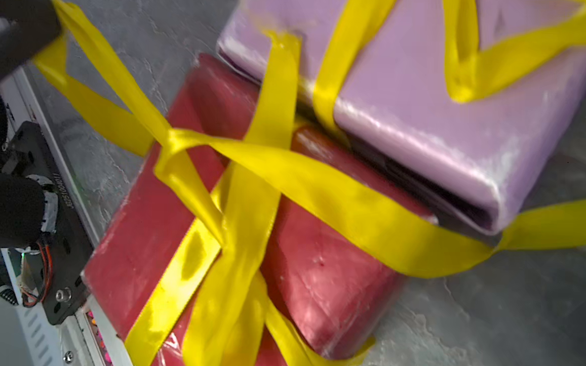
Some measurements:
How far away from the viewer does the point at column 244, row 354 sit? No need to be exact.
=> The camera is 131 millimeters from the point at column 244, row 354.
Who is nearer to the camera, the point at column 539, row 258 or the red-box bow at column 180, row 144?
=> The red-box bow at column 180, row 144 is in front.
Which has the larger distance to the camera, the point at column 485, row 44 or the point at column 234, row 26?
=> Looks like the point at column 234, row 26.
